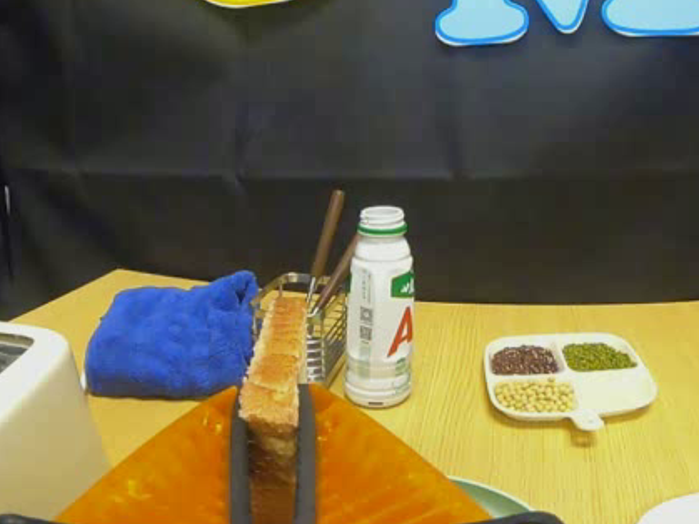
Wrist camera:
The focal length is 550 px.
(1) What's the depth of the spot at pixel (546, 239) in this frame?
Solution: Approximately 0.650 meters.
(2) Tell me how far into the scene the spot at pixel (439, 194) sits, measured from the camera.
Solution: 0.666 meters.
(3) the depth at the spot at pixel (137, 226)?
Solution: Depth: 0.815 meters.
(4) Are the camera and the spot at pixel (232, 226) separated by more than 0.3 meters?
Solution: Yes.
(5) Which is nearer in depth, the spot at pixel (611, 262) or the spot at pixel (376, 486)?
Solution: It's the spot at pixel (376, 486).
(6) Would you say the spot at pixel (207, 34) sits under 0.34 meters away from the camera?
Solution: No.
